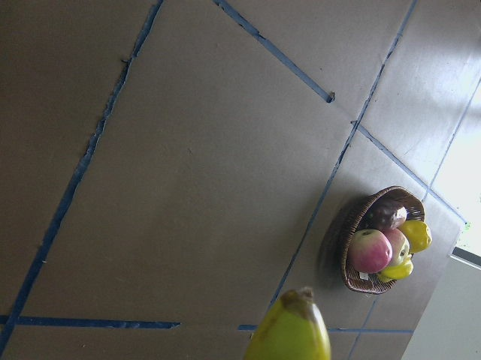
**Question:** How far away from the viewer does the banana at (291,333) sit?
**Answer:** 0.131 m

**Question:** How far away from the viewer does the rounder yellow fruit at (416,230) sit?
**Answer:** 0.745 m

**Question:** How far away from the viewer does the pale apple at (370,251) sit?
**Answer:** 0.620 m

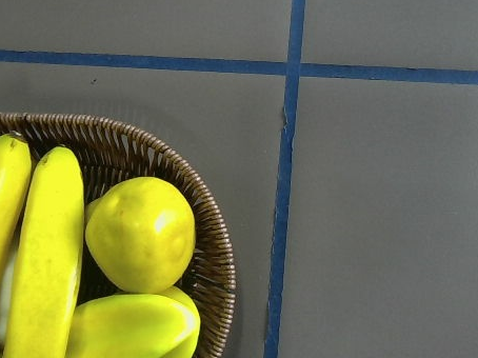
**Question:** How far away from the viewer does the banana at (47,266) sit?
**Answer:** 0.294 m

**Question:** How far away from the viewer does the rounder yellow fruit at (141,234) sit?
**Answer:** 0.294 m

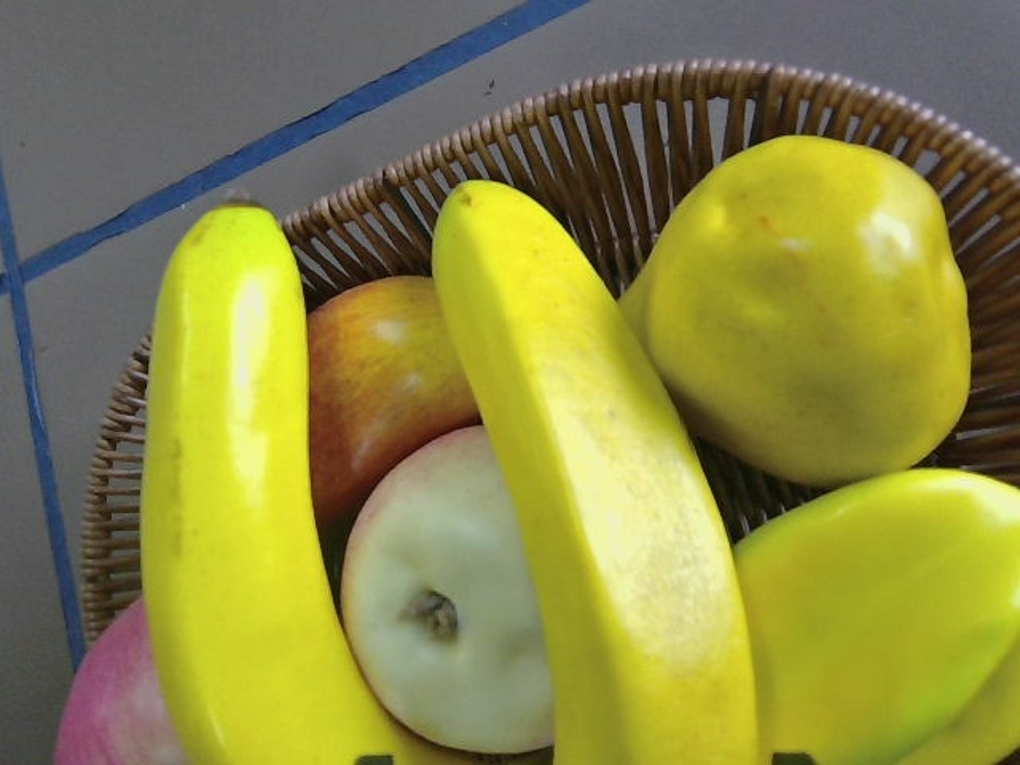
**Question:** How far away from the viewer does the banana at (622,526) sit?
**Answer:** 0.136 m

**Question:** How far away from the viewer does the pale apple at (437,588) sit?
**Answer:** 0.167 m

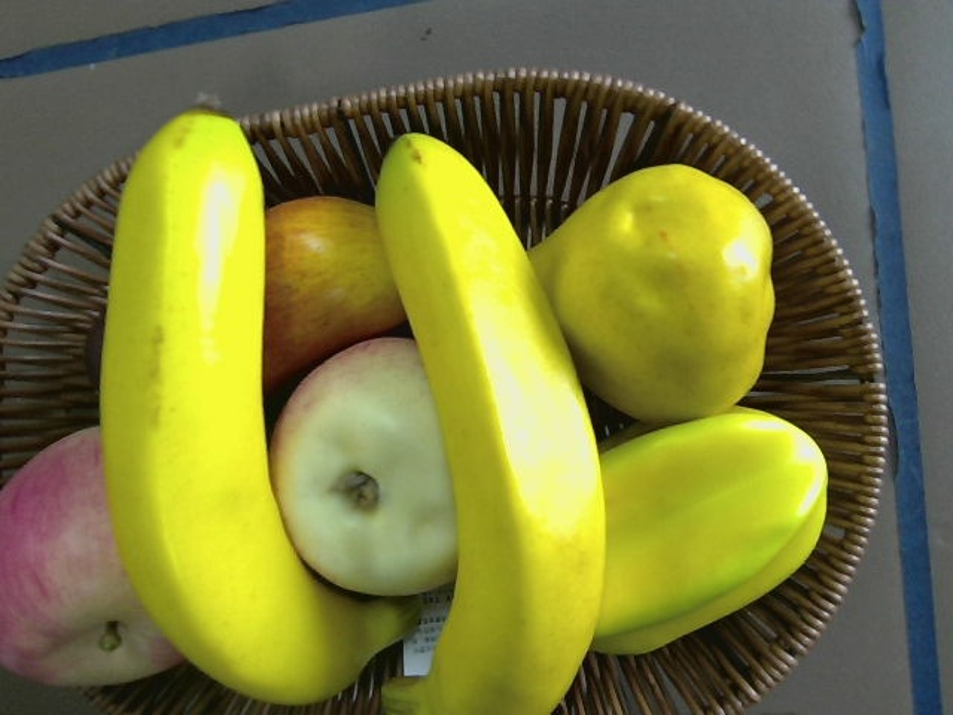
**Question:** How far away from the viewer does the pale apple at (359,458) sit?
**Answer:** 0.195 m

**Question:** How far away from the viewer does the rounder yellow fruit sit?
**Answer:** 0.179 m

